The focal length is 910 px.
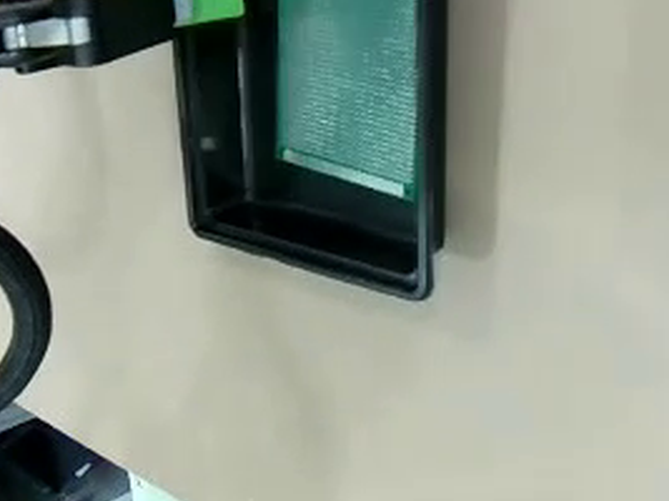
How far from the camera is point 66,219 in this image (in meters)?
0.563

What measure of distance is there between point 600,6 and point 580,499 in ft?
0.630

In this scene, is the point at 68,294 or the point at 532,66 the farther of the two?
the point at 68,294

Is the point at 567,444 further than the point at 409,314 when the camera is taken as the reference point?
No

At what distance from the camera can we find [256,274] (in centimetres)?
44.4

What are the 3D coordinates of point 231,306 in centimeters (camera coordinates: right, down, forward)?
(-5.4, 2.9, 46.4)

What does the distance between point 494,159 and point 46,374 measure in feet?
1.412

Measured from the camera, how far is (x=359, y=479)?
42.9cm

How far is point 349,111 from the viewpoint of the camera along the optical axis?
0.373 metres

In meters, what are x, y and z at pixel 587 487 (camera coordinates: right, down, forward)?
(0.100, 0.094, 0.337)

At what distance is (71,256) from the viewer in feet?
1.870

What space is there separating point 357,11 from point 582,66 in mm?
103

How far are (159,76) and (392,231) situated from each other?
0.169 metres

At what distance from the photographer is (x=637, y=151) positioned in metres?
0.292

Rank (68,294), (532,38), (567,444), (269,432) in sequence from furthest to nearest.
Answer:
(68,294) > (269,432) > (567,444) > (532,38)

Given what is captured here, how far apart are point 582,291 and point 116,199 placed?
298mm

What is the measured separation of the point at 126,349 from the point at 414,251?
0.261 m

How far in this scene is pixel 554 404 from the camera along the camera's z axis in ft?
1.114

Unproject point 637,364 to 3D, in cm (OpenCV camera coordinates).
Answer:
(11.0, 4.1, 31.0)

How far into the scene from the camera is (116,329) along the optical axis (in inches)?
21.67

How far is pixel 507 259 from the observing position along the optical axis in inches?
13.39

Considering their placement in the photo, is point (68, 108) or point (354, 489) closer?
point (354, 489)

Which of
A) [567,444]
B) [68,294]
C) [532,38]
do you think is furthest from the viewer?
[68,294]
